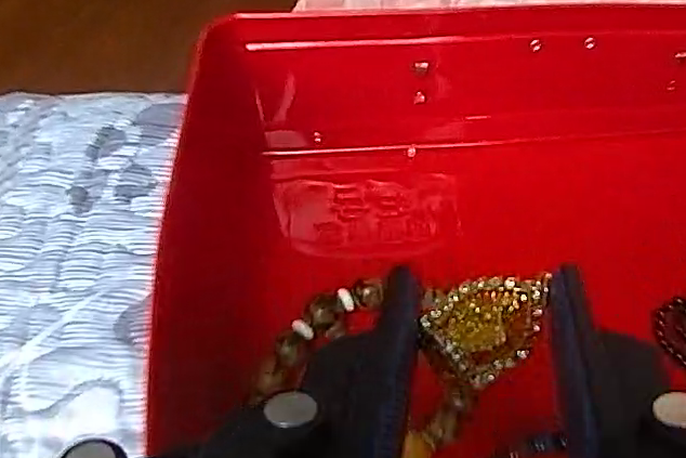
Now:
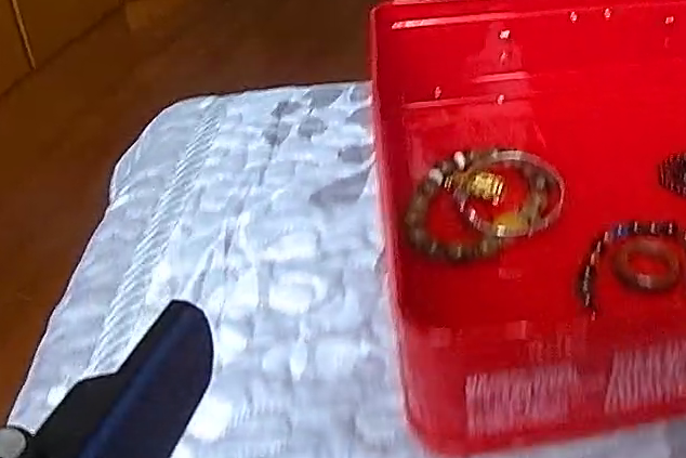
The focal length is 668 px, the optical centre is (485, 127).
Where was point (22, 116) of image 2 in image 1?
out of view
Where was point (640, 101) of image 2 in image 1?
[619, 170]
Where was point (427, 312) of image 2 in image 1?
out of view
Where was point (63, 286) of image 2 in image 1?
out of view
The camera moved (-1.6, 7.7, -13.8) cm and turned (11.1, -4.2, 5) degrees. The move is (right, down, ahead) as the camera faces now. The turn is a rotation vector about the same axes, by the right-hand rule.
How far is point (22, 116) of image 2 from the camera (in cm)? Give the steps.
Match in image 1: out of view, so can't triangulate
Estimated depth ≈ 125.0 cm
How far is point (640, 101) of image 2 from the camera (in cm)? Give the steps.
Match in image 1: (619, 170)
Lens distortion: small
Without the rotation = (619, 170) rotated by (-11.1, 4.2, -5) degrees = (685, 290)
Parallax in y = 290 - 101 = 189 px
Pixels from centre = 290 - 127 = 163 px
Depth = (focal length × move down - pixels from centre × move ahead) / parallax = (668 × 7.7 - 163 × (-13.8)) / 189 = (5143.6 - (-2249.4)) / 189 = 7393 / 189 = 39.1 cm
